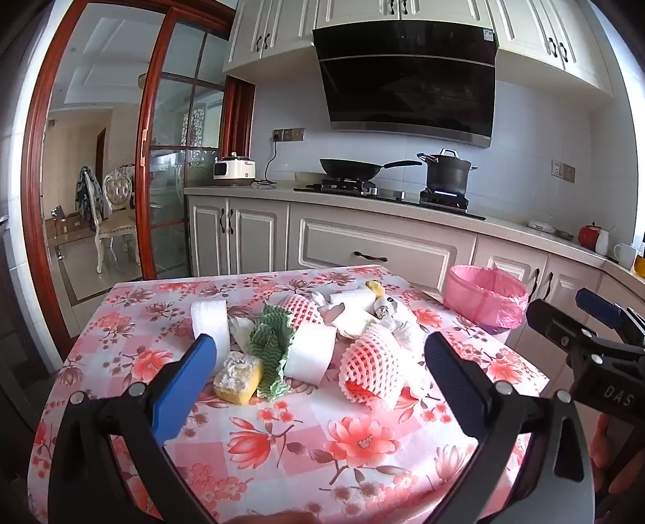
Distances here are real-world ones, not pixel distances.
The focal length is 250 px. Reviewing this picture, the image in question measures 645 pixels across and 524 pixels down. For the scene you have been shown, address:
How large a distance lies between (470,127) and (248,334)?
4.263 feet

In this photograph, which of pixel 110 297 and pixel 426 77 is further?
pixel 426 77

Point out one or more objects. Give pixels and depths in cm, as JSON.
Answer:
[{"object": "floral counter", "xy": [321, 445], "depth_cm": 22.2}]

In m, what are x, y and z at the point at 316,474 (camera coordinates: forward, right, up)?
(0.186, -0.005, -0.213)

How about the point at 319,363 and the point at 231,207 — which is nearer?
the point at 319,363

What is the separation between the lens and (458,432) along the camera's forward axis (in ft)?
0.747

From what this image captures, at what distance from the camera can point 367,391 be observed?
0.260m

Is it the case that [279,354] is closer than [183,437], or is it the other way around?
[183,437]

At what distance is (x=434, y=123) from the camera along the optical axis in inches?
41.35

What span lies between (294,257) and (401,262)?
0.460m

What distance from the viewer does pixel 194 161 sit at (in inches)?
59.37

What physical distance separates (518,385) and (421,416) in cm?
20.3

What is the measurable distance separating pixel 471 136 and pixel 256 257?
49.32 inches

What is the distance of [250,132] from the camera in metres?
1.694

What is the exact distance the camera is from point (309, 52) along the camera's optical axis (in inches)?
40.49

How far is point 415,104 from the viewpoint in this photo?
1.022 m

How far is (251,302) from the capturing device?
51.7 centimetres

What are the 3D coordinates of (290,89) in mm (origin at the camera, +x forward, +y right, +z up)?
(1467, -226, 1219)
